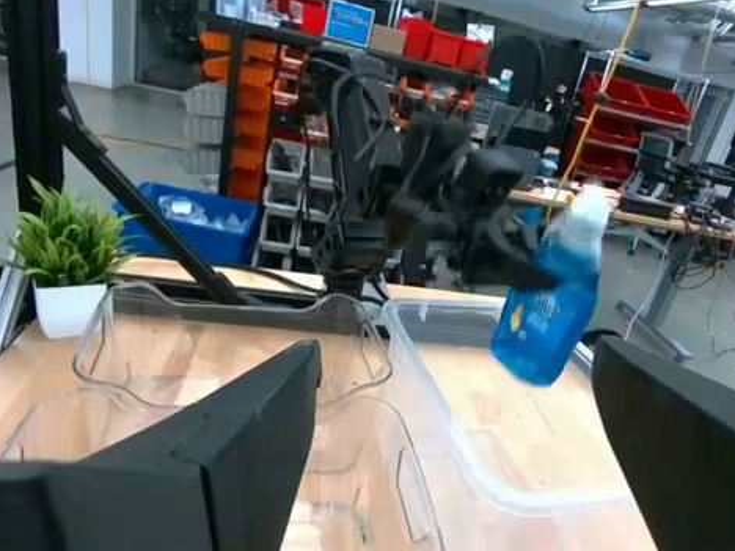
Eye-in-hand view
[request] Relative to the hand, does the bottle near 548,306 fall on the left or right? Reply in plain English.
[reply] Hmm, right.
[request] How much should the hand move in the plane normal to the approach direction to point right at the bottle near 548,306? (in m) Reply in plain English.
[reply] Shift 0.111 m to the right and 0.120 m down.
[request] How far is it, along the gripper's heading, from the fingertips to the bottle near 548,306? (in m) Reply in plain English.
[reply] It's 0.287 m.
